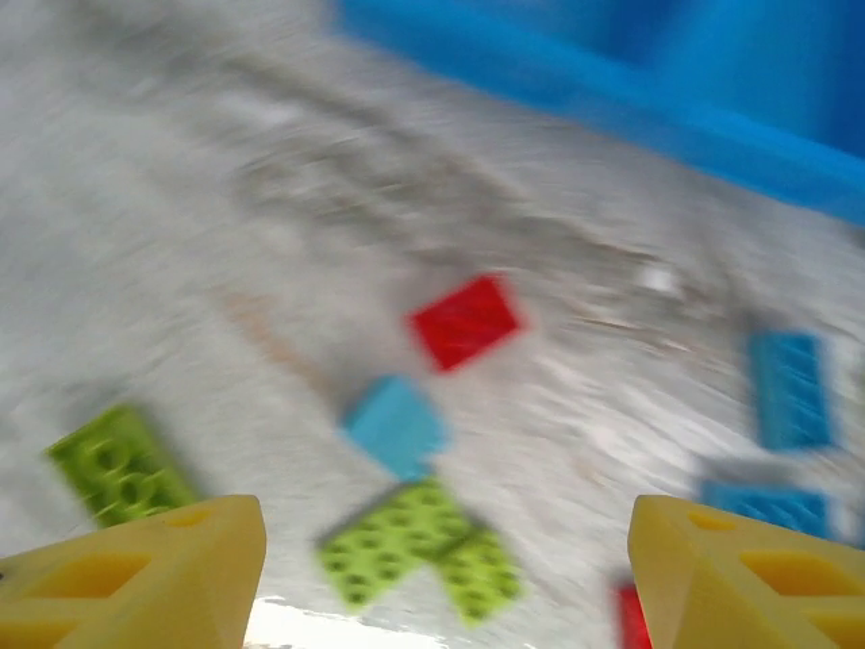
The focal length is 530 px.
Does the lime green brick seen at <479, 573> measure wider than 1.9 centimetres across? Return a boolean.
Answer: true
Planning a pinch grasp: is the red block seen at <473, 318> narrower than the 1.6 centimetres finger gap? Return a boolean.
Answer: false
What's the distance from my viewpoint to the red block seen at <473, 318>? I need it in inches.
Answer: 9.5
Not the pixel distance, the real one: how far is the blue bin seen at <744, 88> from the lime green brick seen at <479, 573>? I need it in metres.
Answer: 0.315
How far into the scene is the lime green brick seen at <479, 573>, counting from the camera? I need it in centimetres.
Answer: 23.2
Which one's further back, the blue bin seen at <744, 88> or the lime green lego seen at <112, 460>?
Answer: blue bin
